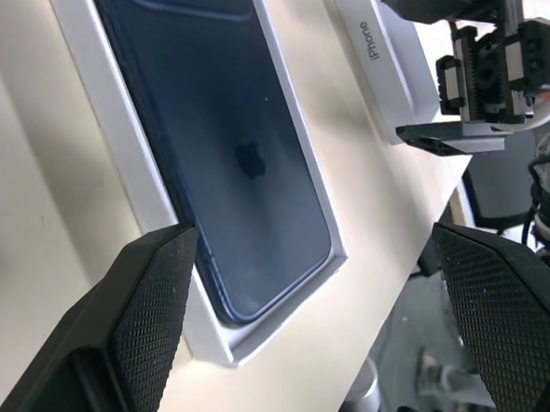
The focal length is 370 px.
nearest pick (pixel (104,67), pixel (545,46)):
pixel (104,67)
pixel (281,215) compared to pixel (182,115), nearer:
pixel (182,115)
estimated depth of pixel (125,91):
11 centimeters
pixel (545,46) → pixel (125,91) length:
21 centimeters
